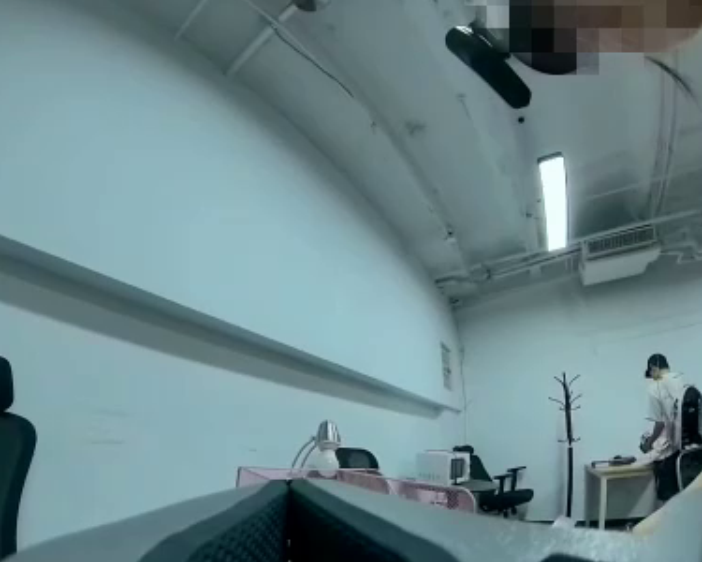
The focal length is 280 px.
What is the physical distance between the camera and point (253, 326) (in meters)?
1.154

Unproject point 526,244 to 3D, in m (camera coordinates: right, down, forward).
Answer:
(2.124, -0.495, 3.367)

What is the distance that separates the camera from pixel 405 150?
2.500 metres

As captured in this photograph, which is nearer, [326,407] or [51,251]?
[51,251]

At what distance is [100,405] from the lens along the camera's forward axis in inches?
24.95

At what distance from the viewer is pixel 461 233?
348.7 cm

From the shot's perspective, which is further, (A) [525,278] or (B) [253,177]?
(A) [525,278]

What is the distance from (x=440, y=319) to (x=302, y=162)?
268.0 centimetres

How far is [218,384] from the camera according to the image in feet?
3.478

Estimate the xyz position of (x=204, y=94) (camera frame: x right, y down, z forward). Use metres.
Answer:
(-0.743, -1.091, 1.364)

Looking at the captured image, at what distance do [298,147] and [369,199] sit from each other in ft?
3.127

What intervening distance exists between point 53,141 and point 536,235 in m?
4.053

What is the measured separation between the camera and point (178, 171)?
1.072 metres

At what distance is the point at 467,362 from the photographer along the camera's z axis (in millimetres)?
4057

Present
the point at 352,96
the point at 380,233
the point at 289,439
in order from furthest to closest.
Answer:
the point at 380,233, the point at 352,96, the point at 289,439

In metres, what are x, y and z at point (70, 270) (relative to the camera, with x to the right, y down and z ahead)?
(-0.883, -0.083, 0.643)

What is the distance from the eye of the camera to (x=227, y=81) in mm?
1576

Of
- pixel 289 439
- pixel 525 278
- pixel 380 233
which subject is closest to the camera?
pixel 289 439

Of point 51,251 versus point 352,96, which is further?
point 352,96

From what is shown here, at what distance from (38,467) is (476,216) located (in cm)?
388.3

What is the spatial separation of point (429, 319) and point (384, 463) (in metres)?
1.761

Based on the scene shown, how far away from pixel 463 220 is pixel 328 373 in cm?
247.8

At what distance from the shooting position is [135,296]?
0.823 meters
